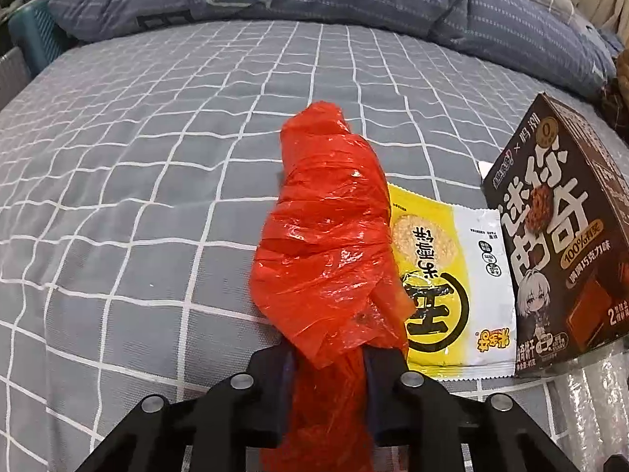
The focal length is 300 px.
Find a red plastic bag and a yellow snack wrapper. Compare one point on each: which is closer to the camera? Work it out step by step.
Red plastic bag: at (323, 276), depth ≈ 10.5 cm
Yellow snack wrapper: at (448, 250), depth ≈ 15.1 cm
Compare the depths: 10.5 < 15.1
Closer to the camera: red plastic bag
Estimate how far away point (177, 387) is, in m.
0.108
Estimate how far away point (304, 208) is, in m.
0.111
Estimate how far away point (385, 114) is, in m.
0.252
